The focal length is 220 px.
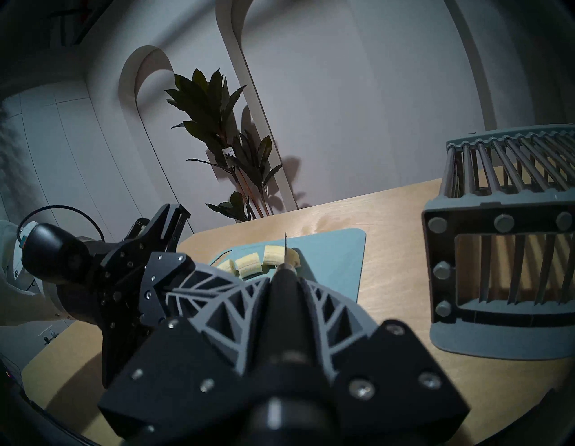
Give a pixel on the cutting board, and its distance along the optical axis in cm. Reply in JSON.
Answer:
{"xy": [339, 262], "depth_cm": 25.8}

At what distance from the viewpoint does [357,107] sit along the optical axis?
1.341 meters

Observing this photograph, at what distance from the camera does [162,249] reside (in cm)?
16.9

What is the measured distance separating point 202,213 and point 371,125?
175.1 centimetres

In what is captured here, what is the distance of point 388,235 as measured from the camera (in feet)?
0.897

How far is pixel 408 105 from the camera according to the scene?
3.537ft

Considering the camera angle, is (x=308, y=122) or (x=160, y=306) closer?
(x=160, y=306)

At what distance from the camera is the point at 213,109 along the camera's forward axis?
4.197 ft

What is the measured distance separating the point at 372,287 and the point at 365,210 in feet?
0.642

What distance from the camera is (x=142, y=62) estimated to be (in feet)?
5.686

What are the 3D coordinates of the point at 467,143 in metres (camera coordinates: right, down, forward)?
(0.214, -0.093, 0.221)

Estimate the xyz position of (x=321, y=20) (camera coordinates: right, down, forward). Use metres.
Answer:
(0.235, -1.275, 1.179)

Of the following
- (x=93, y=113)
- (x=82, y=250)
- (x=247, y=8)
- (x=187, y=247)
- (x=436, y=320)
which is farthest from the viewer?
(x=93, y=113)

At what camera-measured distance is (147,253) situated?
0.157 m

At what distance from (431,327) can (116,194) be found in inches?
108.89

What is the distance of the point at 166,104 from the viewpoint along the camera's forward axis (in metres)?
1.841

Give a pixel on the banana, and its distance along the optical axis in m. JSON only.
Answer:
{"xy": [248, 264], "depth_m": 0.281}

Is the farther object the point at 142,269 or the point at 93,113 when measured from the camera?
the point at 93,113

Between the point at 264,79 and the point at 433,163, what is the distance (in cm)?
124.3
